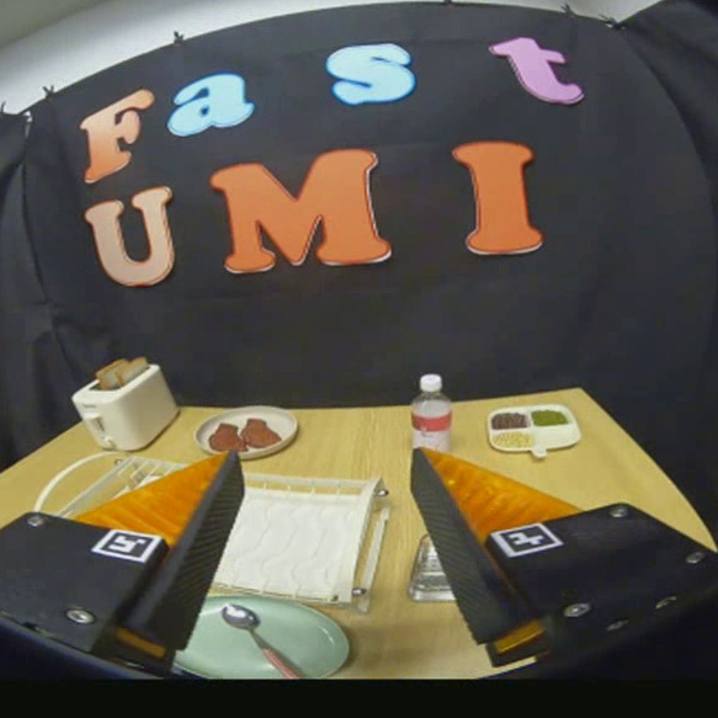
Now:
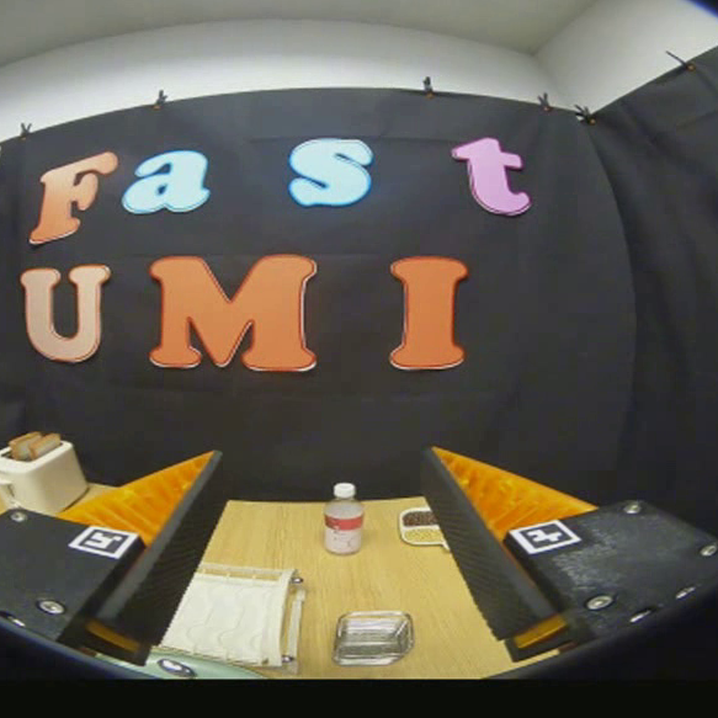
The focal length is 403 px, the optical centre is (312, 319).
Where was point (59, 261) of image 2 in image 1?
[119, 192]
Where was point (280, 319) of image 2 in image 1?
[348, 211]
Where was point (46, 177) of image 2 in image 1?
[85, 124]
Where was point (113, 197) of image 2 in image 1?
[158, 126]
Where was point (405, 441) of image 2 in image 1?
[494, 329]
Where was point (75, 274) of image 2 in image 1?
[137, 200]
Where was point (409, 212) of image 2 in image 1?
[460, 102]
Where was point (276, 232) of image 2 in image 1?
[329, 131]
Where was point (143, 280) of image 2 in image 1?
[205, 193]
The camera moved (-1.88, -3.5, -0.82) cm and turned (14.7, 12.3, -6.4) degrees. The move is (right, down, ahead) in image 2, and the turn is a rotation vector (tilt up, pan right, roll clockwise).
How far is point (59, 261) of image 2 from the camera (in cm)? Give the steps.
In image 1: (119, 192)
Lens distortion: too large to triangulate
Estimated depth ≈ 87.1 cm
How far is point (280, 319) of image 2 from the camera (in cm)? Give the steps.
In image 1: (348, 211)
Lens distortion: too large to triangulate
Estimated depth ≈ 84.0 cm
